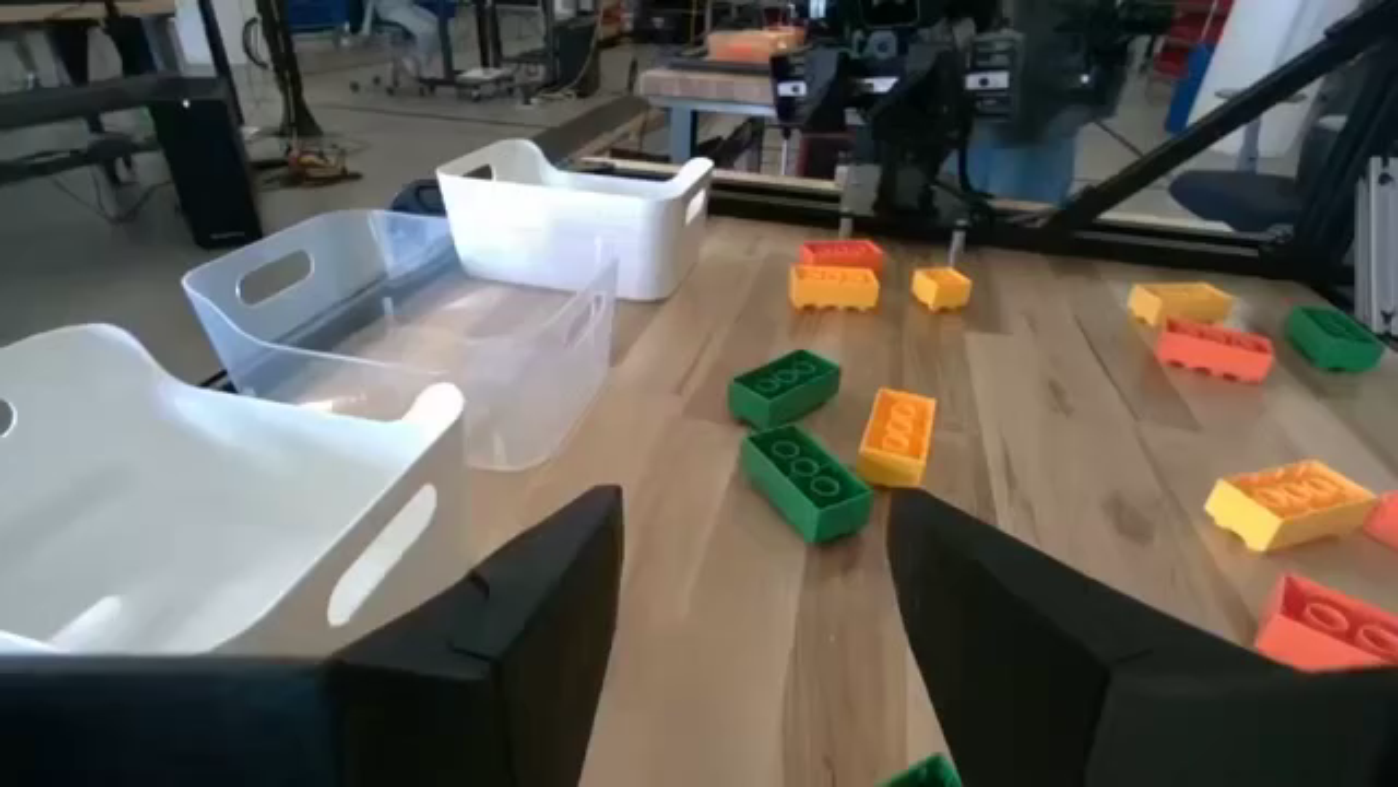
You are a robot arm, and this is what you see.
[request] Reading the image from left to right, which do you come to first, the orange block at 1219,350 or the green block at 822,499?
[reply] The green block.
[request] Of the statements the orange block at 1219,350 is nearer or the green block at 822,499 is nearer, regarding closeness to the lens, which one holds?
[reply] The green block is nearer.
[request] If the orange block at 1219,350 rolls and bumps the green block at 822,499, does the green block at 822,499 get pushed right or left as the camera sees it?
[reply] Left.
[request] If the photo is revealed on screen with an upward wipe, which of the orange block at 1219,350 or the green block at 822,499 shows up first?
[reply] The green block.
